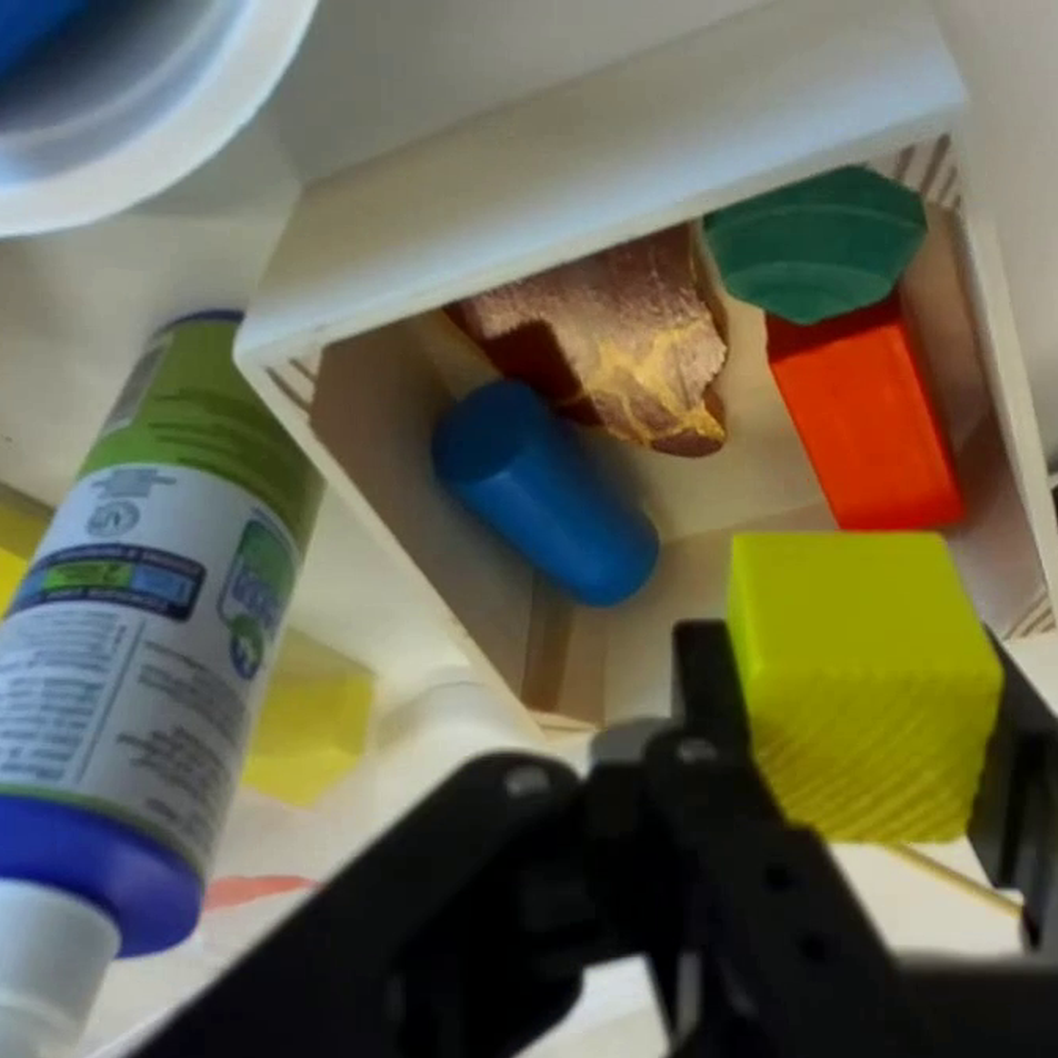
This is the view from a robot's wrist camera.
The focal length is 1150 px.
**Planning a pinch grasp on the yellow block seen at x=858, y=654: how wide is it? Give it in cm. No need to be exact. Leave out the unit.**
3

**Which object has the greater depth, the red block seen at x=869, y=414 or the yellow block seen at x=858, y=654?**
red block

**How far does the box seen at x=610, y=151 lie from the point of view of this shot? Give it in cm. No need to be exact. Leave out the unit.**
19

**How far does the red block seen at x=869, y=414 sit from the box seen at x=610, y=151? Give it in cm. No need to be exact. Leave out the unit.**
8

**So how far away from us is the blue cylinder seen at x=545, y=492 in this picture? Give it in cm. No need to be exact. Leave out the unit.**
24

